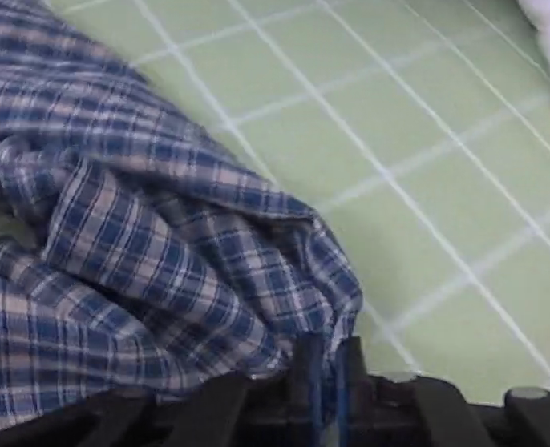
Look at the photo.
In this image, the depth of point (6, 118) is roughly 7 in.
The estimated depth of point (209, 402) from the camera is 3 in.
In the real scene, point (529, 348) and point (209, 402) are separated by 5 in, point to point.
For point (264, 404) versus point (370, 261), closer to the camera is point (264, 404).
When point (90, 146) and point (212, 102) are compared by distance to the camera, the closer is point (90, 146).
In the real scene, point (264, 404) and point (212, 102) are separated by 6 in, point to point.
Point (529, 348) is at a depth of 7 in.
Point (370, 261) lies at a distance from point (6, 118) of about 5 in.
